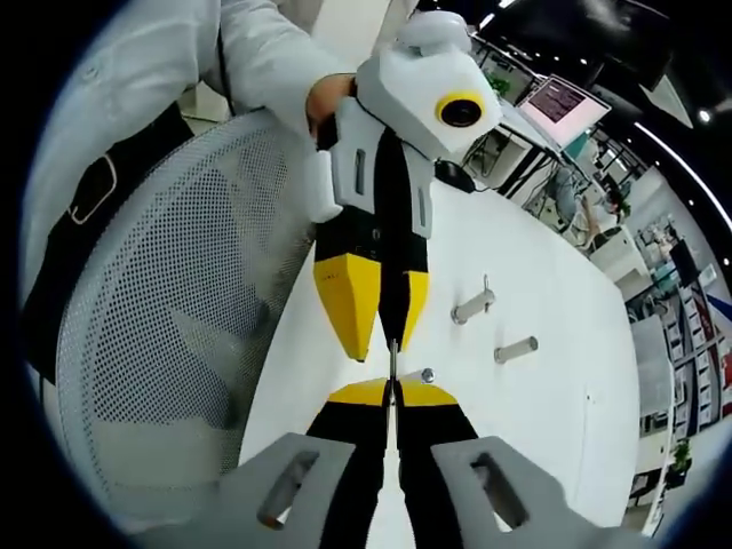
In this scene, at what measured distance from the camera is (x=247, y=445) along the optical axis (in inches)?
6.21

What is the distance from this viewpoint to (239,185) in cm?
19.0

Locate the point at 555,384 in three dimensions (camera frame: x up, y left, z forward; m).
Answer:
(-0.188, -0.304, 0.309)

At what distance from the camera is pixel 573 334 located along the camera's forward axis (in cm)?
39.2

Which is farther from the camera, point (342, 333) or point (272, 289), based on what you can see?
point (272, 289)

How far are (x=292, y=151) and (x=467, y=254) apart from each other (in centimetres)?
29.9

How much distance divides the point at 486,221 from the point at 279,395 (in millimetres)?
461

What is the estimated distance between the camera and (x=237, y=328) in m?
0.221

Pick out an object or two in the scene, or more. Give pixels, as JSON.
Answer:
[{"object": "thin cotter pin", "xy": [392, 358]}]

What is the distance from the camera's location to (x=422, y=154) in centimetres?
14.8

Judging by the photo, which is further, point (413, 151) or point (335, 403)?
point (413, 151)

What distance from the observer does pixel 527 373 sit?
301mm

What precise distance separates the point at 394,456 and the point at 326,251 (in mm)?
216

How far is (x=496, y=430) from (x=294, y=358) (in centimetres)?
26.5

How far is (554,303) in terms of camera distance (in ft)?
1.344

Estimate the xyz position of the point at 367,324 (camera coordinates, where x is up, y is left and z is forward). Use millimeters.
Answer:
(-21, 6, 107)

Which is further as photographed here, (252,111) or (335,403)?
(252,111)

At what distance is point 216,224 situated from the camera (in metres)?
0.178
